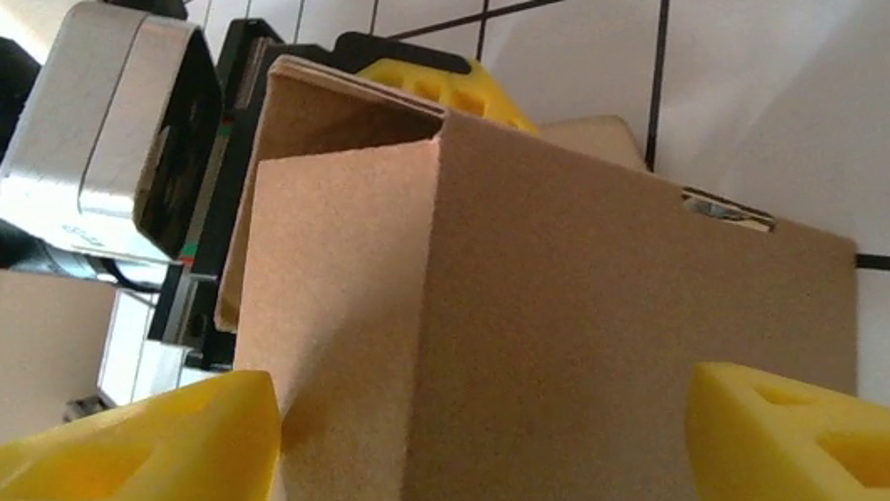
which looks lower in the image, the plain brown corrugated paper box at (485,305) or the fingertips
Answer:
the fingertips
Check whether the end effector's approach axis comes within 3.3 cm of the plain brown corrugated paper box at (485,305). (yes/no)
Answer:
yes
